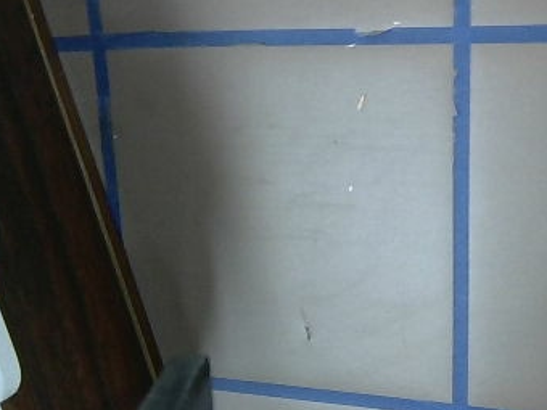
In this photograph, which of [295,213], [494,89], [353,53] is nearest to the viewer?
[494,89]

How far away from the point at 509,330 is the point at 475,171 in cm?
10.0

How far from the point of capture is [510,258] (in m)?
0.432

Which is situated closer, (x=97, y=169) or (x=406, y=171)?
(x=406, y=171)

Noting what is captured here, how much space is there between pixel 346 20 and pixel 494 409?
256 millimetres

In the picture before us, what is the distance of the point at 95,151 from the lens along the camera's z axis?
52.4 centimetres

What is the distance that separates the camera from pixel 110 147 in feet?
1.704

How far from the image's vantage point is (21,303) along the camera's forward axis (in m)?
0.444

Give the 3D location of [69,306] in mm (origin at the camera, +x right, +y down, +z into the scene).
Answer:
(-121, 61, 476)

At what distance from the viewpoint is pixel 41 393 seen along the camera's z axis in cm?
44.3

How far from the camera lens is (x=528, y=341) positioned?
17.34 inches

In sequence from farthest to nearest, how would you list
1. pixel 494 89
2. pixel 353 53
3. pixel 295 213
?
pixel 295 213 > pixel 353 53 > pixel 494 89

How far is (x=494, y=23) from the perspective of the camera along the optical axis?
404 millimetres

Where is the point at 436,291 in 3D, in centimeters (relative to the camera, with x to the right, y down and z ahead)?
(10.0, 5.4, 45.5)

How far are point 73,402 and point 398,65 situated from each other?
0.273 m

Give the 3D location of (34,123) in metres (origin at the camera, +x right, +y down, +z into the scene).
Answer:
(-0.144, -0.050, 0.483)

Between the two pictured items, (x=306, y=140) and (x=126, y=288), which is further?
(x=126, y=288)

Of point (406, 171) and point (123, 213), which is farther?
point (123, 213)

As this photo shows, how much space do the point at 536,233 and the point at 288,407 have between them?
20.8 centimetres

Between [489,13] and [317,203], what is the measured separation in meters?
0.155

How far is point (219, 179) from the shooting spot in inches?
19.47

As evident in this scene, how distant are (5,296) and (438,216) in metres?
0.246

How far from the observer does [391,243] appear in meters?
0.459
